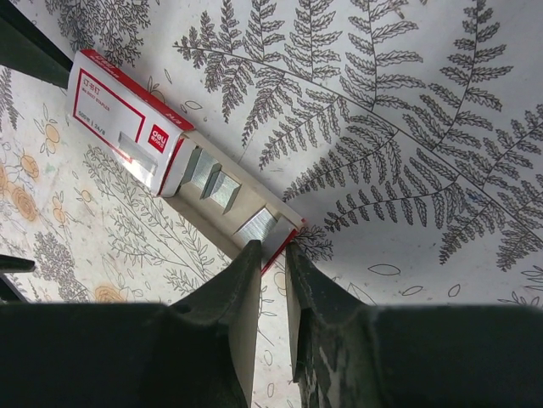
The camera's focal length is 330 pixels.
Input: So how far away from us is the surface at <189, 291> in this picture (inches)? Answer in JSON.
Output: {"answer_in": 7.7}
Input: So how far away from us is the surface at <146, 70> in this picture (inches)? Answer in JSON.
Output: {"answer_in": 6.1}
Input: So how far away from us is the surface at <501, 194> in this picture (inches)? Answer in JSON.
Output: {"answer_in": 4.2}
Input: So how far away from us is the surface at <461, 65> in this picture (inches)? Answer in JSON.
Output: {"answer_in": 3.9}
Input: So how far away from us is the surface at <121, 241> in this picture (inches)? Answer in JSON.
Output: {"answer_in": 8.3}
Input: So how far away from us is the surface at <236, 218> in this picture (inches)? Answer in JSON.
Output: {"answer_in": 6.2}
